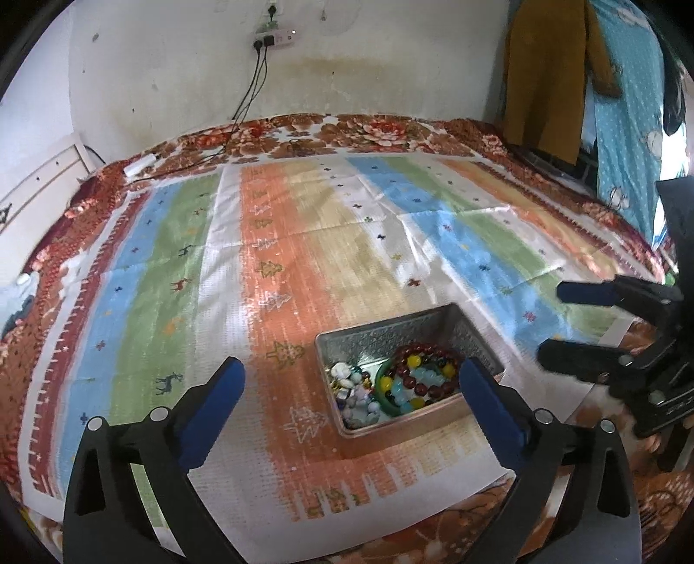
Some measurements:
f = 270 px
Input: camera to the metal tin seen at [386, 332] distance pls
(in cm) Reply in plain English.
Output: About 24.2 centimetres from the camera.
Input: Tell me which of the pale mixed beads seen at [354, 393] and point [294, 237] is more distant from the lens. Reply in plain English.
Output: The more distant is point [294, 237].
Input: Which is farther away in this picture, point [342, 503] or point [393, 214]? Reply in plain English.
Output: Point [393, 214] is more distant.
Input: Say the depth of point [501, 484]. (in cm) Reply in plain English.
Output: I'd say 16.6 centimetres.
